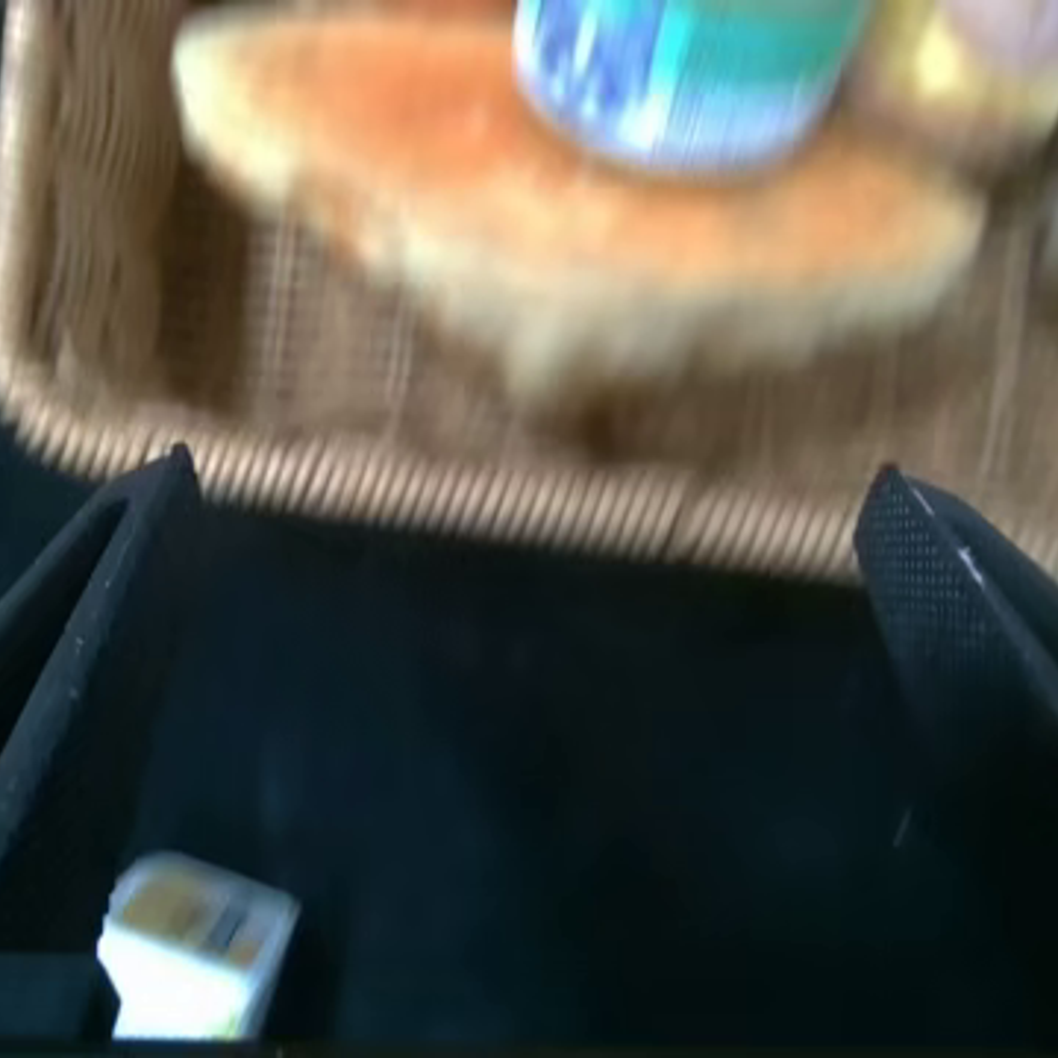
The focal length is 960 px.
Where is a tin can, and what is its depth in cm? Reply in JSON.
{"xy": [683, 83], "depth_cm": 15.9}
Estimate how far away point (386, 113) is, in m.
0.180
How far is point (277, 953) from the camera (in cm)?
23.4
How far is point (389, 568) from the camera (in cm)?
24.6
